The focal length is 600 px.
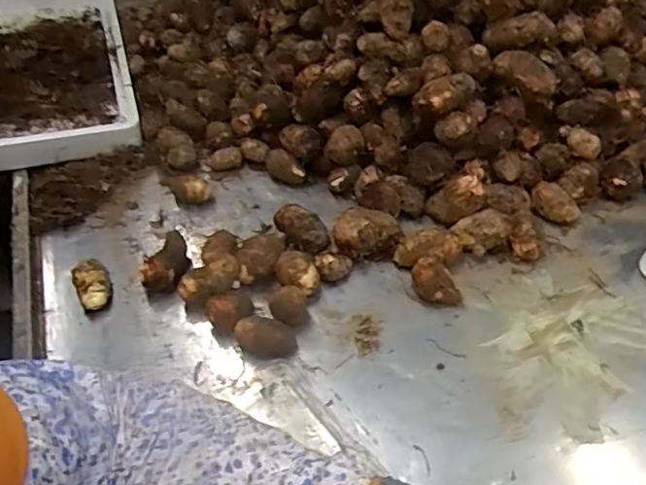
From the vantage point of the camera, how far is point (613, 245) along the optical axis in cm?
72.5

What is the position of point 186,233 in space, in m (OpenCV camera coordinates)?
(-0.177, -0.011, 0.769)

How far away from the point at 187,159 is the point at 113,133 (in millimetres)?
114

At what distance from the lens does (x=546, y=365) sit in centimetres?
62.0

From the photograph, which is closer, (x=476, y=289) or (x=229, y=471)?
(x=229, y=471)

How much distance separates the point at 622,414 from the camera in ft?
1.932

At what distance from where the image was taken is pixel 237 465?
1.227 feet

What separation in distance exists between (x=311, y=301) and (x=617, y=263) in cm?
35.5

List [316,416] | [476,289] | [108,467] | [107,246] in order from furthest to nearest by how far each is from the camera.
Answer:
1. [107,246]
2. [476,289]
3. [316,416]
4. [108,467]

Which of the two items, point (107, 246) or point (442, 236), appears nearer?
point (442, 236)

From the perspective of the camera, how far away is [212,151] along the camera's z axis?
859 mm

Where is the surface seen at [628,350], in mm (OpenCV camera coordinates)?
(312, 110, 629)

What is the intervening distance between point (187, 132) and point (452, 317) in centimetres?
47.6

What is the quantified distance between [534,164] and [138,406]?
0.572 metres

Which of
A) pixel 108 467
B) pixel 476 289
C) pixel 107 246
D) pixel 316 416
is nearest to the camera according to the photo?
pixel 108 467

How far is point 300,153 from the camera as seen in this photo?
785mm

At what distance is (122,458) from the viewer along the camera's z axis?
0.375m

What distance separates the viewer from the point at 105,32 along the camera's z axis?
1042 millimetres

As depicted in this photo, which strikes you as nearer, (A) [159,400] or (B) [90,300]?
(A) [159,400]

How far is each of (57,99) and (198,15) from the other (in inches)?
12.17

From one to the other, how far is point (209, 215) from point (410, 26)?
14.31 inches

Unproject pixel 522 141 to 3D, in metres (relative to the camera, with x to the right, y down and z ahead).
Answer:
(0.257, -0.131, 0.785)

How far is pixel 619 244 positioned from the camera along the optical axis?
2.379 ft
